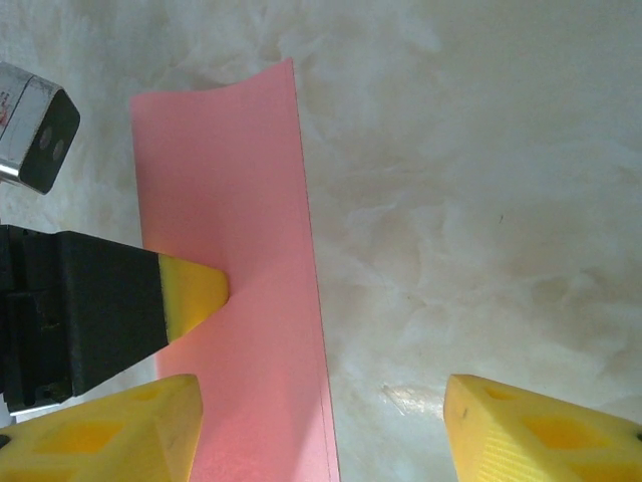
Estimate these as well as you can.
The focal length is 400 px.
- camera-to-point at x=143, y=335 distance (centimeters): 15.0
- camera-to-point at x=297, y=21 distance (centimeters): 15.5
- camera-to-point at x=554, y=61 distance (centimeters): 10.2
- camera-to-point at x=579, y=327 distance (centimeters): 10.4
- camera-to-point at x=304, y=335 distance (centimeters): 17.0
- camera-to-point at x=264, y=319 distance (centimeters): 18.6
